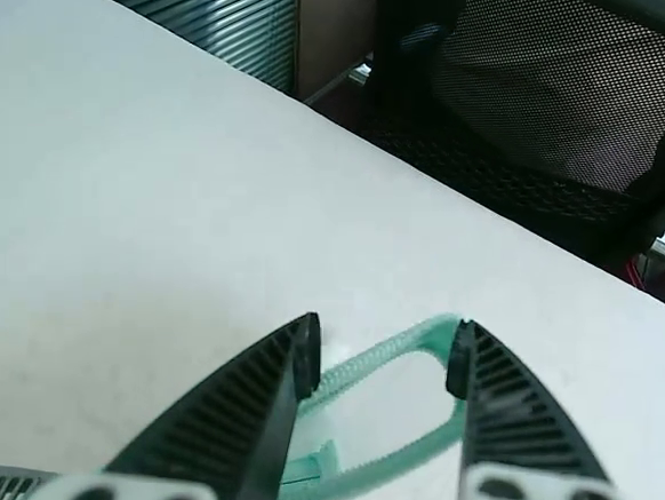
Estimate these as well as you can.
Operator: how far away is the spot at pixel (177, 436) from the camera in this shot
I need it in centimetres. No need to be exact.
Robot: 9 cm.
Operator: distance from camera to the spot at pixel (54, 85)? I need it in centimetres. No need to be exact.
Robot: 38 cm.
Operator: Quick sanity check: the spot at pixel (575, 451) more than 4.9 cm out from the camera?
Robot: Yes.
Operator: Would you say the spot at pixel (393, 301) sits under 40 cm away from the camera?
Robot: Yes.
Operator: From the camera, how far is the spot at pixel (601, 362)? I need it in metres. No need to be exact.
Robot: 0.34 m.
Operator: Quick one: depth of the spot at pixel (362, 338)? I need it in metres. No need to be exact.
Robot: 0.33 m.
